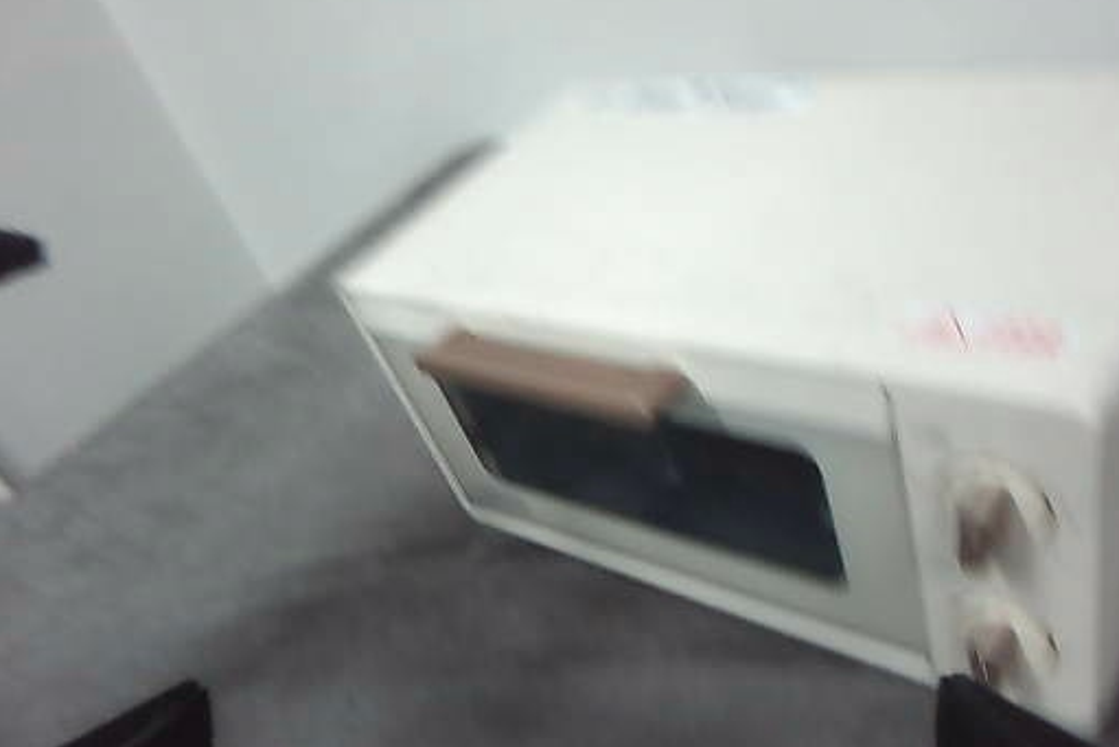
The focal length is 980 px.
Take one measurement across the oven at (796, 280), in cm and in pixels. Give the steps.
True size ≈ 27.1 cm
Opposite edges: (792, 80), (804, 639)
Size in the image = √((804 - 792)² + (639 - 80)²) = 559 px
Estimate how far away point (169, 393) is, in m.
0.907
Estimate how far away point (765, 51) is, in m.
0.794
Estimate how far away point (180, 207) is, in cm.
157.6
